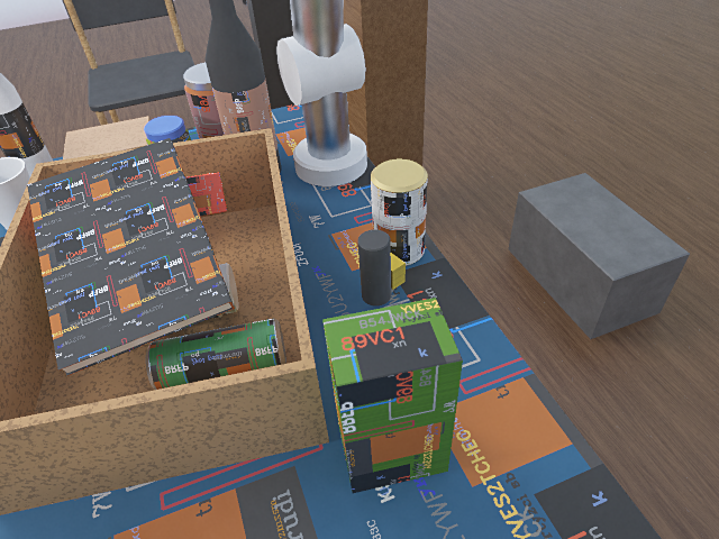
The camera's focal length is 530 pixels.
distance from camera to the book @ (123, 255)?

Roughly 53.3 centimeters.

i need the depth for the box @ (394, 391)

The depth is 37.4 centimeters.

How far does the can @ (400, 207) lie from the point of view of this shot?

60.8 centimeters or so.

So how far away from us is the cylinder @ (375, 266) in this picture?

Somewhere near 58.5 centimeters.

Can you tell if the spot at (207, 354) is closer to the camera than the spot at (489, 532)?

No

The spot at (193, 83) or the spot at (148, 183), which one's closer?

Should be the spot at (148, 183).

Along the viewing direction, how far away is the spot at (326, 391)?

The spot at (326, 391) sits about 54.9 centimeters away.

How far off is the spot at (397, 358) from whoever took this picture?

That's 36.9 centimeters.

